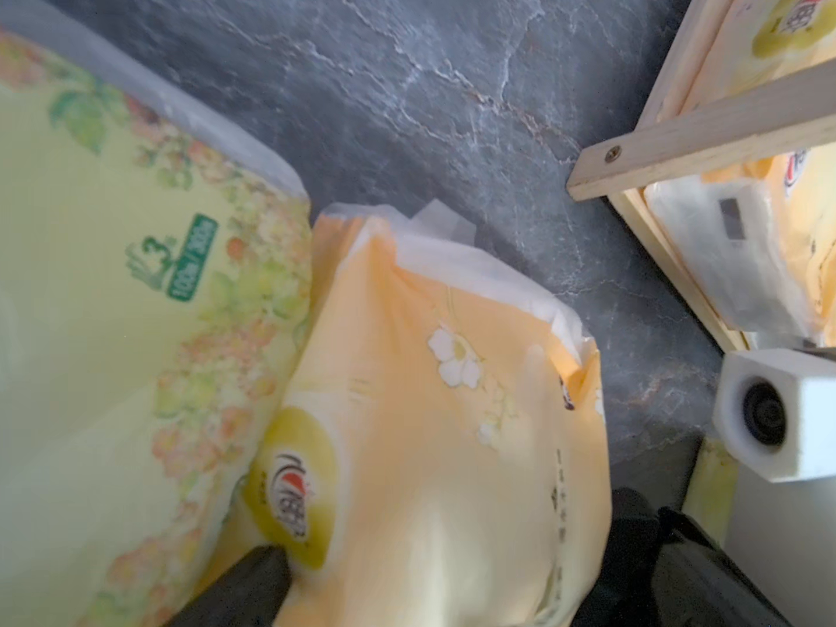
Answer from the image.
How far do I need to slide sideways to line up with the pale green pack seen at (81, 303)?
60 millimeters left.
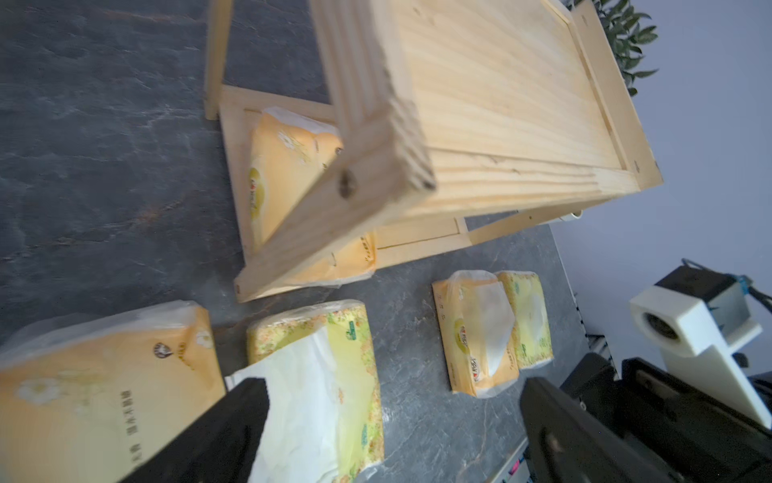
How far do I need to slide sideways to line up with the orange tissue box seen at (284, 176)?
83 millimeters left.
